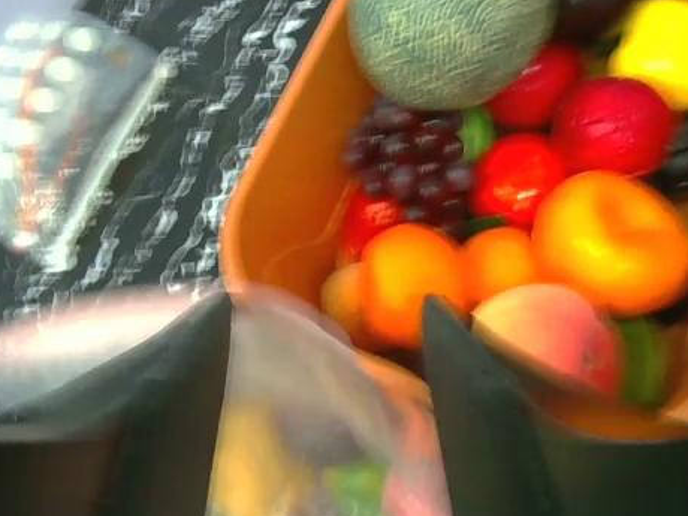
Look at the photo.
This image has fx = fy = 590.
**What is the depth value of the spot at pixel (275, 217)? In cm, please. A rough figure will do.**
About 39 centimeters

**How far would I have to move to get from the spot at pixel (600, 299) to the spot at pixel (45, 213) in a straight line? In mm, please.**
About 554 millimeters

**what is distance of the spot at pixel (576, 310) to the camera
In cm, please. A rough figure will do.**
About 29 centimeters

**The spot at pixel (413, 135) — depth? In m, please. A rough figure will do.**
About 0.39 meters

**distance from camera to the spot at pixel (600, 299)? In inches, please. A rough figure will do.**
About 12 inches

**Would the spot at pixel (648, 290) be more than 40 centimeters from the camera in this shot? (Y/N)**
N

